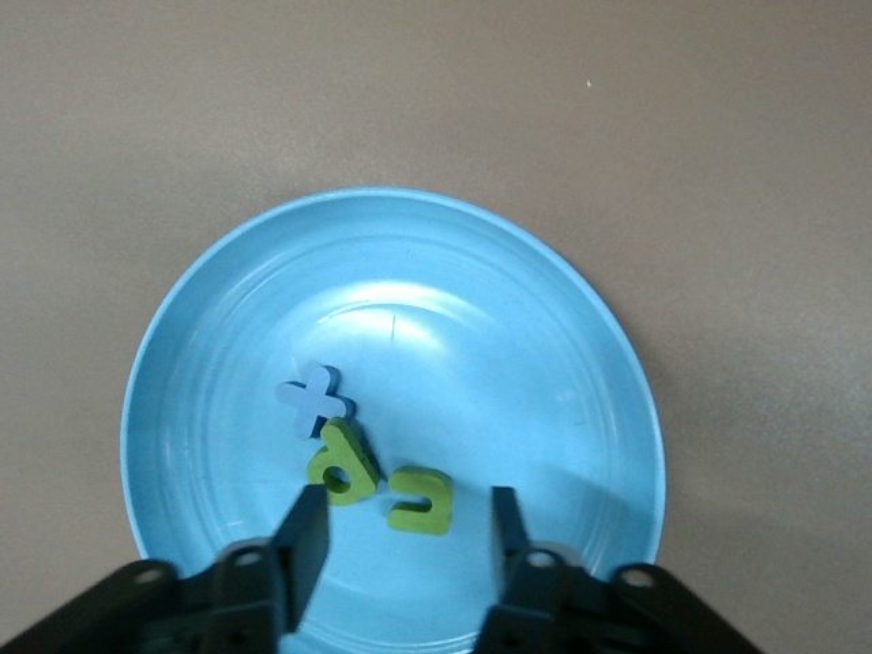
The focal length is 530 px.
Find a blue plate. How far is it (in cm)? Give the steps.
Pixel: (488, 368)
Opposite edges: (123, 420), (656, 420)
Size in pixels = 656 − 123 = 533 px
Actual size ≈ 19.3 cm
Distance = focal length × actual size / size in pixels = 530 × 19.3 / 533 = 19.2 cm
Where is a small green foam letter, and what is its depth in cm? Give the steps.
Pixel: (428, 517)
Opposite edges: (420, 468), (420, 532)
Size in pixels = 532 − 468 = 64 px
Actual size ≈ 2.4 cm
Distance = focal length × actual size / size in pixels = 530 × 2.4 / 64 = 19.9 cm
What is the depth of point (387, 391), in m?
0.206
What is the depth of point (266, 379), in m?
0.212
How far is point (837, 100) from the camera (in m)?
0.180
